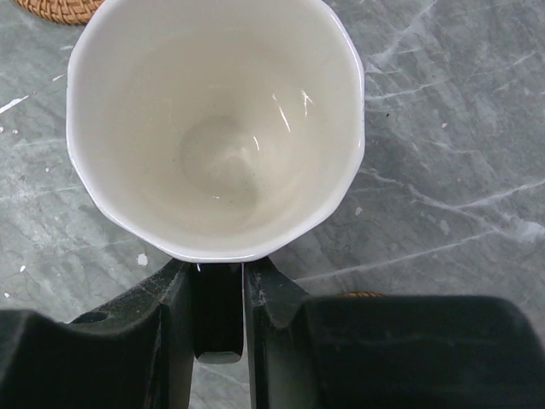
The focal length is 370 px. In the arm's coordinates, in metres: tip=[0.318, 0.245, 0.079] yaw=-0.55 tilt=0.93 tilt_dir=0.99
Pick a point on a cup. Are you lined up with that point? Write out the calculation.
Cup: pixel (216, 83)
Going straight down, the gripper lands at: (223, 250)
Error right in the image ≈ -0.003 m
Error up in the image ≈ 0.064 m
Image right, in the arm's axes = (cos(yaw), sin(yaw)) = (cos(-0.55), sin(-0.55)) = (0.853, -0.523)
Image up, in the arm's axes = (-sin(yaw), cos(yaw)) = (0.523, 0.853)
Move = error right × image right + error up × image up = -0.003 × (0.853, -0.523) + 0.064 × (0.523, 0.853) = (0.031, 0.056) m
Target = tip + move = (0.318, 0.245) + (0.031, 0.056) = (0.349, 0.301) m
Length of the move = √(0.031² + 0.056²) = 0.064 m
Lined up (within 0.02 m)? 0.064 ≥ 0.02, so no
